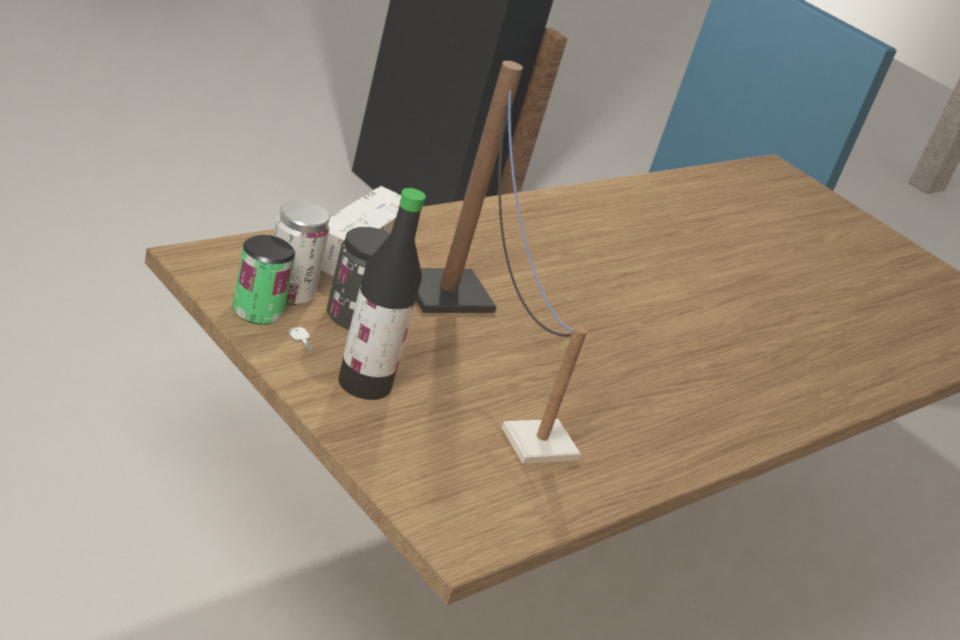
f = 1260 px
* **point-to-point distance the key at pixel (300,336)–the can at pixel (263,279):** 0.10 metres.
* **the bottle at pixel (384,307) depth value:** 1.64 metres.
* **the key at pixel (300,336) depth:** 1.79 metres.
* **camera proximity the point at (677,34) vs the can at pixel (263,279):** The can at pixel (263,279).
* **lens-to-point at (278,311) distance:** 1.80 metres.
